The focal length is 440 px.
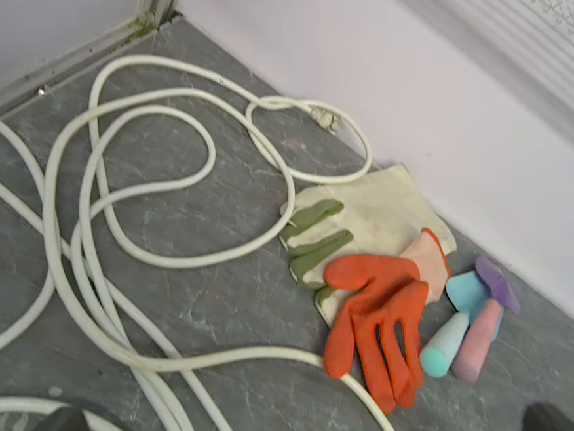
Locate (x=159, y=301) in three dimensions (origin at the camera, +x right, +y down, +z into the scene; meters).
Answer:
(-0.095, 0.059, 0.339)

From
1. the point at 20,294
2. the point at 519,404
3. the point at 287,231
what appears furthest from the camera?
the point at 519,404

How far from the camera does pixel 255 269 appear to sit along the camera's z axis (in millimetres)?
396

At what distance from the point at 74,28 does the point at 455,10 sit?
42.1 cm

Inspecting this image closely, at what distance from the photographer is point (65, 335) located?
0.296 meters

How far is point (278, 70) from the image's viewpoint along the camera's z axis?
23.02 inches

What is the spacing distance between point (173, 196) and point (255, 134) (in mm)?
126

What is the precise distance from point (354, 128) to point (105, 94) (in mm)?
292

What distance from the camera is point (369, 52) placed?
53.6 cm

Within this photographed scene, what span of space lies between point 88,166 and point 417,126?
401 millimetres

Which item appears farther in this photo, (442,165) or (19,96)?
(442,165)

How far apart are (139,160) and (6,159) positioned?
3.98 inches

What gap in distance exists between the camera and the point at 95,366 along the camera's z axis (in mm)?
295

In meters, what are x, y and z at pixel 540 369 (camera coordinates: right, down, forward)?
(0.293, 0.163, 0.519)

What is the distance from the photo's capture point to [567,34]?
0.463 meters

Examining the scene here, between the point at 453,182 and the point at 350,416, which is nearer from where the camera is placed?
the point at 350,416

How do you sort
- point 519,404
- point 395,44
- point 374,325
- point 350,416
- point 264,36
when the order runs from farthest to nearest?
point 264,36, point 395,44, point 519,404, point 374,325, point 350,416

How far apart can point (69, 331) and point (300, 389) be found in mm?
173

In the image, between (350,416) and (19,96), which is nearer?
(350,416)

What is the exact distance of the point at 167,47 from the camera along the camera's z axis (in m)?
0.510

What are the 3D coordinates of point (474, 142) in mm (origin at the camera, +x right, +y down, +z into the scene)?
(240, -89, 555)

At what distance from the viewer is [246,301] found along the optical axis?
1.232 ft

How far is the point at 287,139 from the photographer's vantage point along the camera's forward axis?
1.709 ft
